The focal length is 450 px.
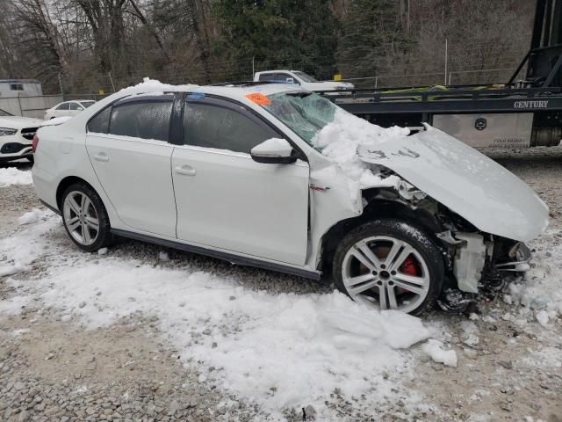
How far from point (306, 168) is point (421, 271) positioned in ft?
3.57

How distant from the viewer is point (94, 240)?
14.8 ft

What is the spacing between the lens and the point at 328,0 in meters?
23.5

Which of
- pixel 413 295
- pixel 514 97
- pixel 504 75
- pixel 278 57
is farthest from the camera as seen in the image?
pixel 278 57

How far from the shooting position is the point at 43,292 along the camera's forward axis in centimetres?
382

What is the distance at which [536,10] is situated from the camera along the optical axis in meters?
8.15

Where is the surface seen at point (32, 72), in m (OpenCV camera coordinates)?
(-21.43, -11.91, 38.31)

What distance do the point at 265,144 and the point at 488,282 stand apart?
6.54ft

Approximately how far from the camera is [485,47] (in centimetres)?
1744

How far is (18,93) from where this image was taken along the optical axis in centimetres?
3008

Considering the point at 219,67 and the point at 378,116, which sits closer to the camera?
the point at 378,116

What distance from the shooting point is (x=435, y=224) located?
309cm

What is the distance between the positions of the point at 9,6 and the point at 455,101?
41776 millimetres

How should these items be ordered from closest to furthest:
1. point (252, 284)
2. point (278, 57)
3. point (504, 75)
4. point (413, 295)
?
point (413, 295) → point (252, 284) → point (504, 75) → point (278, 57)

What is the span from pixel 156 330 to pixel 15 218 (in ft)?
12.9

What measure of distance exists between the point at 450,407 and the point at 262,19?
22.1 m

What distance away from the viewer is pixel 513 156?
29.4ft

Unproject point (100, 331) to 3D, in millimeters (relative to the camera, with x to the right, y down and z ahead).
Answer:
(-1313, 879, 3238)

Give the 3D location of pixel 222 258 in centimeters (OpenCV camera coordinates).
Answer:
(-49, 39, 370)

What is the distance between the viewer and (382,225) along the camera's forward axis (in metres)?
3.11

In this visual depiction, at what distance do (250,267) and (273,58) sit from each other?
19.8 metres

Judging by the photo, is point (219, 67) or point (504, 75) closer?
point (504, 75)

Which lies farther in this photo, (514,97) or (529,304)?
(514,97)
